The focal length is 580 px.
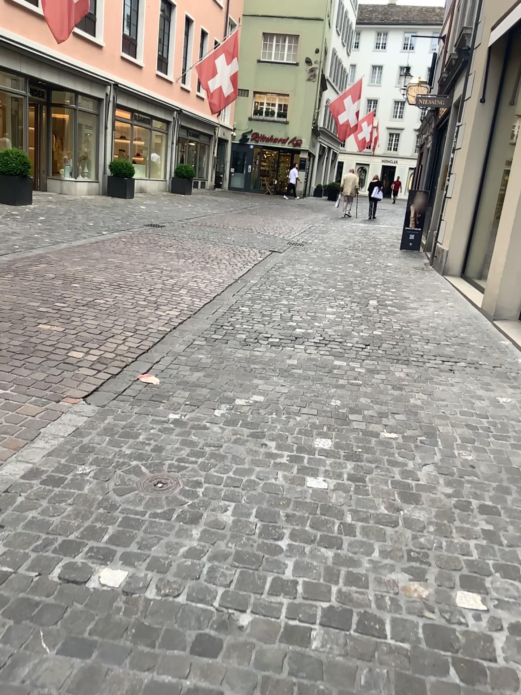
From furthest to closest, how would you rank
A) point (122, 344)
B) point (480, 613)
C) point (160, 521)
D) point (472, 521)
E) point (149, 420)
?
point (122, 344), point (149, 420), point (472, 521), point (160, 521), point (480, 613)

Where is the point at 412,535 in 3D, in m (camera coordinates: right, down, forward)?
(0.60, 0.76, 2.25)

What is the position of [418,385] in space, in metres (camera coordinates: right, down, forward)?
(1.08, 0.31, 3.95)

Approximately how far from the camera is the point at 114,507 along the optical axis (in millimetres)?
2273

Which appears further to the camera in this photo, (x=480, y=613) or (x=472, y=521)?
(x=472, y=521)

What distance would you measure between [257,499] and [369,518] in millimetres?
460

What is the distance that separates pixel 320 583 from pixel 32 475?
1.32 m

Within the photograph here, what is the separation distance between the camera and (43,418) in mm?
3006

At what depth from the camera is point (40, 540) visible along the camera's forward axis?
2057 mm

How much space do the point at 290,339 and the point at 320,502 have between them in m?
2.47

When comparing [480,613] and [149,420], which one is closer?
[480,613]

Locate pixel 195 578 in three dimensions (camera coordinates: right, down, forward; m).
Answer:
(-0.21, 0.80, 1.93)

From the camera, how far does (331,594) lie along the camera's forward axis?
190 cm

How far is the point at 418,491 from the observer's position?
2.58m

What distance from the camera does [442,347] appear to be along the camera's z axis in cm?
486

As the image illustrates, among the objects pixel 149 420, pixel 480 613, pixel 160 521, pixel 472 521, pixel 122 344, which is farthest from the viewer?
pixel 122 344

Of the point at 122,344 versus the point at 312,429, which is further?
the point at 122,344

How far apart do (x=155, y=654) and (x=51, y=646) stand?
0.29m

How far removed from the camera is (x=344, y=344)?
15.5 feet

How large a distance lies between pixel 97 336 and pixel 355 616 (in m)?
3.11

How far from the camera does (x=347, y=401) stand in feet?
11.8

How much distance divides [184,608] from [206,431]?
50.3 inches

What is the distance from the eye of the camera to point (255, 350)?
4.48 meters
